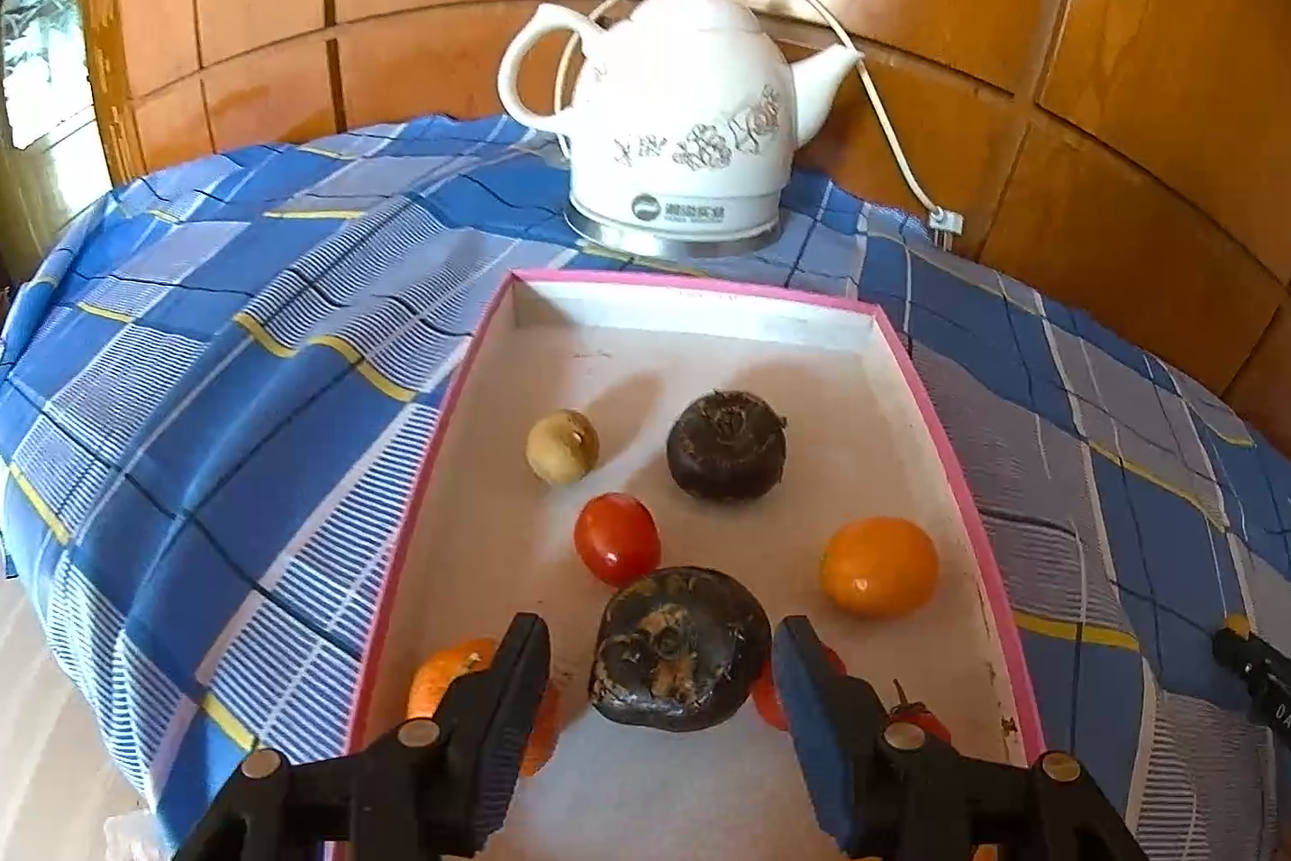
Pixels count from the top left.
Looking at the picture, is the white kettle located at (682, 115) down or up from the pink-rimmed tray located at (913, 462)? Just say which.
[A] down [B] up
[B]
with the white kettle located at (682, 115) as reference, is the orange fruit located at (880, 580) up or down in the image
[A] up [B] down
[B]
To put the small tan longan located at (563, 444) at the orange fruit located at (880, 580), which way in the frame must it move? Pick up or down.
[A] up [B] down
[B]
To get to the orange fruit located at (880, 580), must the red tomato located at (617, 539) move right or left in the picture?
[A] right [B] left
[A]
